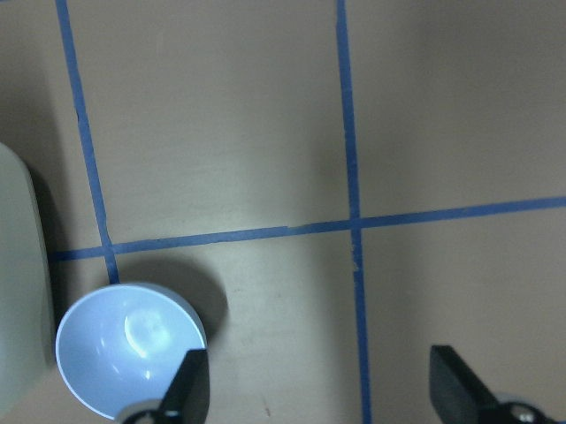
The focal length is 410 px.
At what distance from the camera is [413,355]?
42.7 centimetres

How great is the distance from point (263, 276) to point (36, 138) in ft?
0.852

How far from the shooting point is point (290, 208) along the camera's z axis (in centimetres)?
40.4

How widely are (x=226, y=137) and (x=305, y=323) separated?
0.205 metres

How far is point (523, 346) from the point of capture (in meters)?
0.423

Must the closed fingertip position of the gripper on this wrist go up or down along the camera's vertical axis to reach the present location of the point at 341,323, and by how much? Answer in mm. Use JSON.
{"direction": "down", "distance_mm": 56}

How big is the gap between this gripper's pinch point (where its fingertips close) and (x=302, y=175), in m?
0.256

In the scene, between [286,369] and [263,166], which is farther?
[286,369]

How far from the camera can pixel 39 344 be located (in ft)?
1.247

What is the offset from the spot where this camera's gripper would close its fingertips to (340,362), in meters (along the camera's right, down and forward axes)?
(0.045, 0.100, 0.271)

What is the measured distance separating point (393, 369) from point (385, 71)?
300mm

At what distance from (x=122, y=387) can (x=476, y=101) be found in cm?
43.7

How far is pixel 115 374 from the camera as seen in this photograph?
1.331 feet

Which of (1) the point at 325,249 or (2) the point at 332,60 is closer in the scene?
(2) the point at 332,60

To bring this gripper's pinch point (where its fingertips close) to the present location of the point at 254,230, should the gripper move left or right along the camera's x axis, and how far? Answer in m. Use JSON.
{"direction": "left", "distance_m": 0.043}

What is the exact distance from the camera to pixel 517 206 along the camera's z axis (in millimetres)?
397

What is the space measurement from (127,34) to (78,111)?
87 millimetres

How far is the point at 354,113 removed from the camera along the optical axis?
38.4 centimetres

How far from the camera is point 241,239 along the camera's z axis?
411 mm

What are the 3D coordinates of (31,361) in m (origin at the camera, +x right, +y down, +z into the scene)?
(-0.227, 0.133, 0.366)

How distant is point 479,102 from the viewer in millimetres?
381

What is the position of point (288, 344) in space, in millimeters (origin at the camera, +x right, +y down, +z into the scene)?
(4, 138, 430)

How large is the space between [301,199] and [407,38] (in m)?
0.176

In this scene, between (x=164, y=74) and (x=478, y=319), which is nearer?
(x=164, y=74)

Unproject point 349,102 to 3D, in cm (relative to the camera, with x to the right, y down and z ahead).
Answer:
(6.0, -10.3, 38.3)
